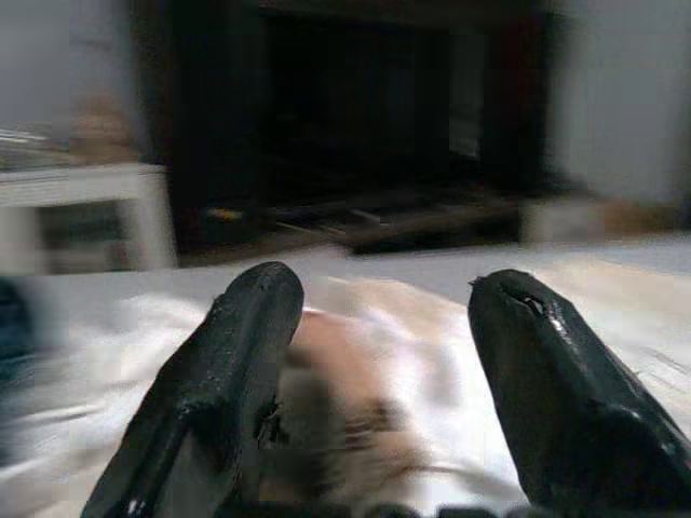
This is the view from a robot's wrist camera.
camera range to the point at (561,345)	7 cm
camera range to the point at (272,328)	8 cm
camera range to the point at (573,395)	6 cm
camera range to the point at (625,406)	6 cm
